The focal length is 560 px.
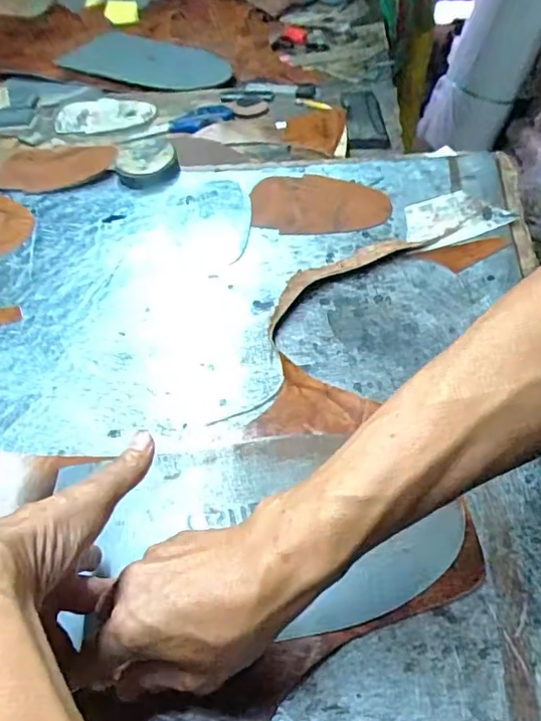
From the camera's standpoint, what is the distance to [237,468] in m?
0.436

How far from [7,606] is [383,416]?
190 mm

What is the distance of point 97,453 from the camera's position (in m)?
0.458

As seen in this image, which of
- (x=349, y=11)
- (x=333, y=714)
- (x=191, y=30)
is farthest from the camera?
(x=349, y=11)

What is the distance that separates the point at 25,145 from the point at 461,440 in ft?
2.587

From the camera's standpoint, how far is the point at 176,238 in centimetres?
63.8

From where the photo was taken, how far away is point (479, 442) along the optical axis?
0.892 ft

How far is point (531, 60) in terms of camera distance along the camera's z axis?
6.644 ft

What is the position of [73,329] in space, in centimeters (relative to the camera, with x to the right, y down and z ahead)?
(-19.3, -3.0, 55.0)

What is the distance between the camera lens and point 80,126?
861 mm

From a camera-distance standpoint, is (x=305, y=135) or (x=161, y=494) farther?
(x=305, y=135)

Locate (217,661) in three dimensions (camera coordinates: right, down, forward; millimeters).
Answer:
(-26, 148, 275)

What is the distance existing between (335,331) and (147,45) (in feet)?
2.489

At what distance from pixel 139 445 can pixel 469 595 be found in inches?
9.19

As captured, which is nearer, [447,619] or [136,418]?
[447,619]

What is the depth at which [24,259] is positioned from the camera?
24.96 inches

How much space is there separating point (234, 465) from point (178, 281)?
0.235 m

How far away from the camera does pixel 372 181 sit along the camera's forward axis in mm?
660

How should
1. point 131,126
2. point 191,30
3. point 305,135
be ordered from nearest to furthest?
point 305,135 → point 131,126 → point 191,30

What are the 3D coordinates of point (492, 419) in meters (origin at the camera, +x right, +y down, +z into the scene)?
(0.106, 0.028, 0.270)

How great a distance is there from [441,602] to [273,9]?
1119mm

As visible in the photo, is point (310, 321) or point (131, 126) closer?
point (310, 321)

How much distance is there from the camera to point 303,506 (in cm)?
28.5
